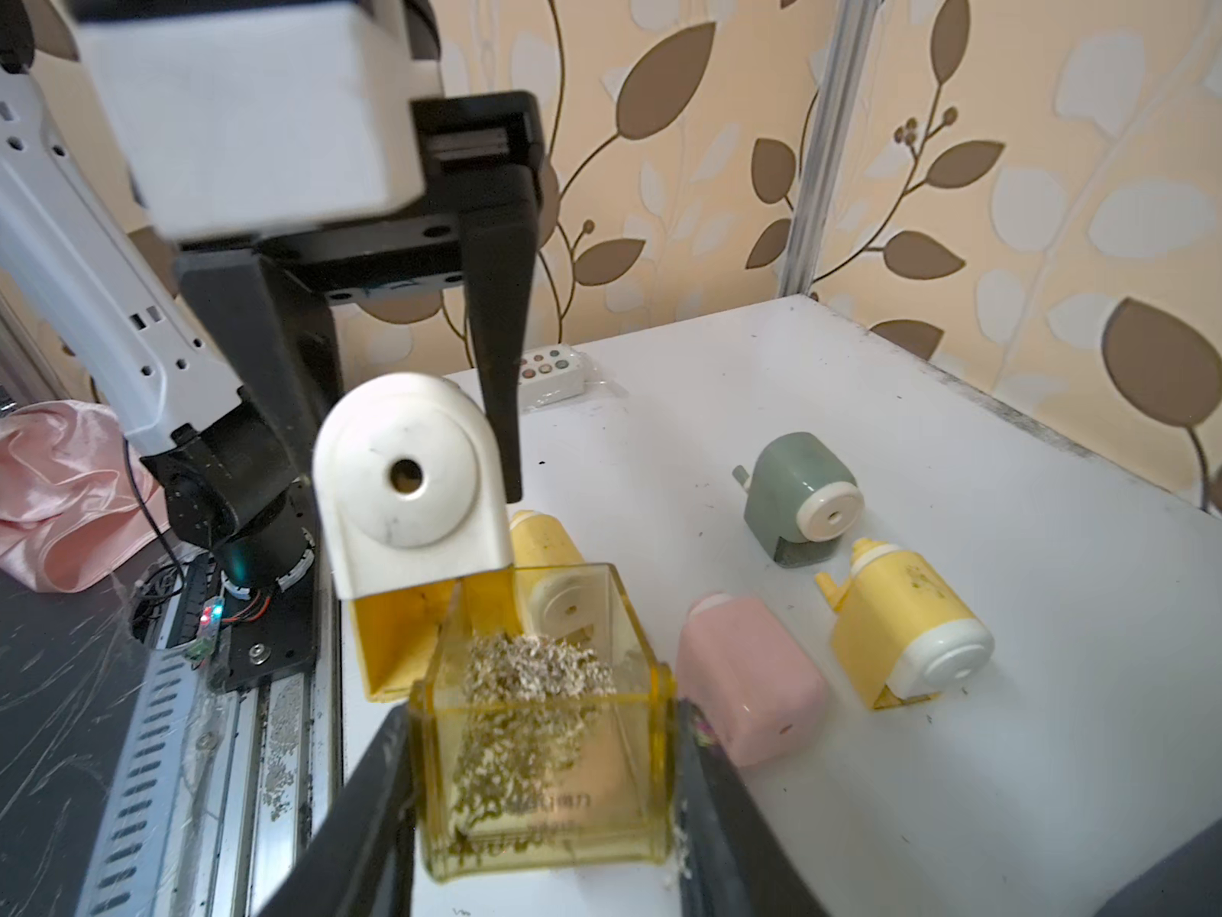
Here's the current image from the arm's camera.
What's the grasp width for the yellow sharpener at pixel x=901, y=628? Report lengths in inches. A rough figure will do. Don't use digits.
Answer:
three inches
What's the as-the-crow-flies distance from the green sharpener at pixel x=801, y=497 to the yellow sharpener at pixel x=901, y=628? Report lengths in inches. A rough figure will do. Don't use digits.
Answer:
four inches
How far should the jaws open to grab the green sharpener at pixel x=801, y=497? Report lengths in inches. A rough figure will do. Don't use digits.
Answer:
three inches
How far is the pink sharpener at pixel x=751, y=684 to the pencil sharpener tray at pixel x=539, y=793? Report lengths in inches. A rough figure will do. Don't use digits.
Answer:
nine inches
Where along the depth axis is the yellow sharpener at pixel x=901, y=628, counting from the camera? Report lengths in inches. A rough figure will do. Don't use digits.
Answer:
eleven inches
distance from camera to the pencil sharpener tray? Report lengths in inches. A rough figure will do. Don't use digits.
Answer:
three inches
